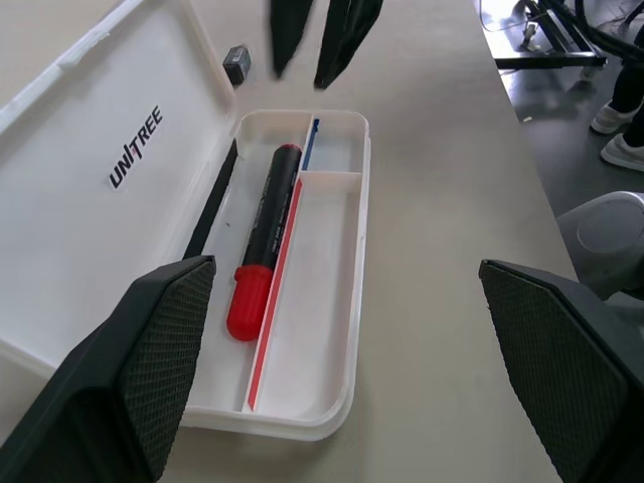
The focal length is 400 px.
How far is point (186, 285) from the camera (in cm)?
8.3
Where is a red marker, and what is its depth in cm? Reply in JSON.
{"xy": [264, 242], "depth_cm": 19.9}
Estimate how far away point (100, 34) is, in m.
0.146
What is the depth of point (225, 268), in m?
0.201
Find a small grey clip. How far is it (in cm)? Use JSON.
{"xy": [237, 62], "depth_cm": 29.7}
